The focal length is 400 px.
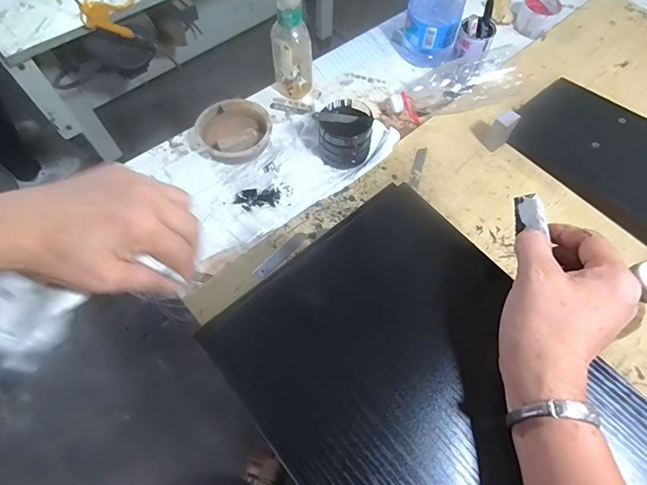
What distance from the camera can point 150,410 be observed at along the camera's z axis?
1.434m

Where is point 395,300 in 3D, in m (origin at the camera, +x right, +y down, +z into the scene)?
(0.057, 0.045, 0.315)

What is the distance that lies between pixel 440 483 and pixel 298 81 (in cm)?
69.3

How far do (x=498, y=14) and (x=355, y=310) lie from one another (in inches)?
35.50

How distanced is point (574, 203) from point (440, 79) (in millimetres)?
320

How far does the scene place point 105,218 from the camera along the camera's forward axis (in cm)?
26.3

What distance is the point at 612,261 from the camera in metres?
0.247

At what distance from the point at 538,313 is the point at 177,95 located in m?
2.118

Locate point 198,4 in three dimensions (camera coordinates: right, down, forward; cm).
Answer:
(-45.3, -87.1, 146.7)

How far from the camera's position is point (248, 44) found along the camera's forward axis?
6.337 ft

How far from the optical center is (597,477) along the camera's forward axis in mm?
203

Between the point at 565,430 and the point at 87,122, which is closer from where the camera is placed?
the point at 565,430

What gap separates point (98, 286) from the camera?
0.879 ft

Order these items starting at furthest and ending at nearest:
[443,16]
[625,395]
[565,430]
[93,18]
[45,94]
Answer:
1. [45,94]
2. [93,18]
3. [443,16]
4. [625,395]
5. [565,430]

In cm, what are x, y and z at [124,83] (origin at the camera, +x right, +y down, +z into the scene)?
(-73.1, -58.9, 150.2)

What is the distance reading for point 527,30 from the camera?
2.924 feet

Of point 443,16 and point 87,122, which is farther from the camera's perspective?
point 87,122

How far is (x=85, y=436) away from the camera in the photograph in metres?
1.444

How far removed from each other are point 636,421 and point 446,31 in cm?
72.8

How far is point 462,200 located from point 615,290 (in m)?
0.455

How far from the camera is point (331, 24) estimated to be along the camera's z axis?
2033 millimetres

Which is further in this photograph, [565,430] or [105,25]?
[105,25]

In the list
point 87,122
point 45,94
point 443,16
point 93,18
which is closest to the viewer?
point 443,16
